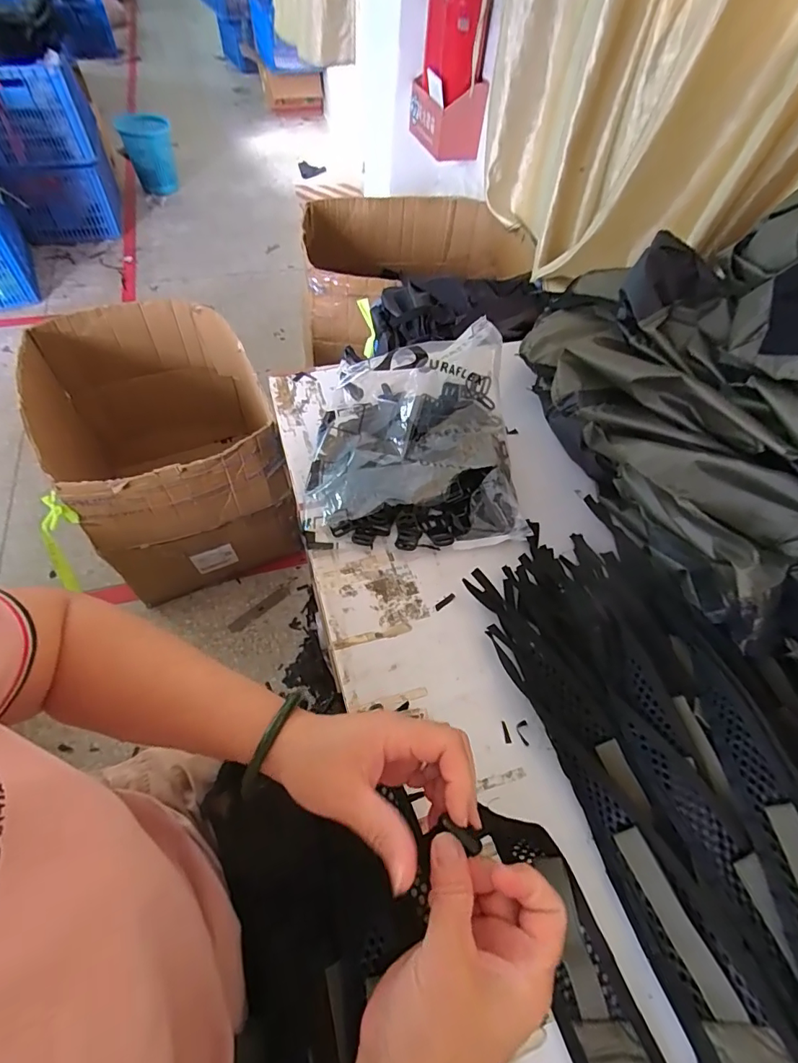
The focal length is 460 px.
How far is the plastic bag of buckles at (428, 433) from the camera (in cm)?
60.4
